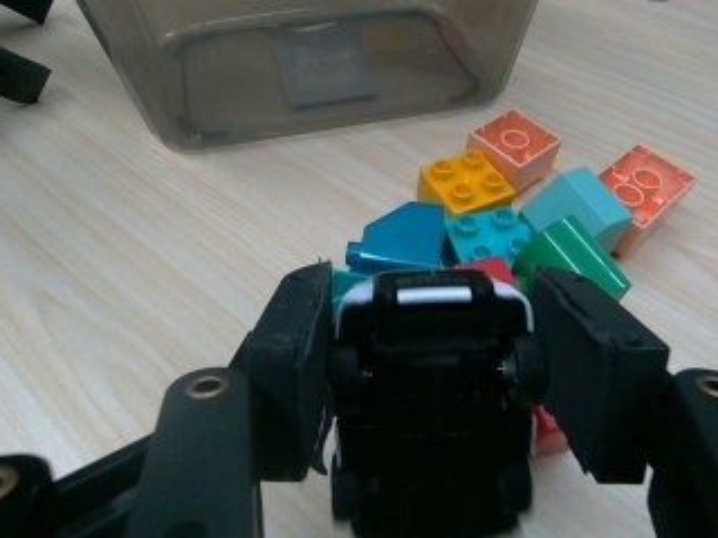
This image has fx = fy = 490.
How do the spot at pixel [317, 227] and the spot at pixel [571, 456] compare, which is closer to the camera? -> The spot at pixel [571, 456]
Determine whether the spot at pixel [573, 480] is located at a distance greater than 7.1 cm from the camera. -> Yes
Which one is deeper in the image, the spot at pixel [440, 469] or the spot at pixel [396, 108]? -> The spot at pixel [396, 108]
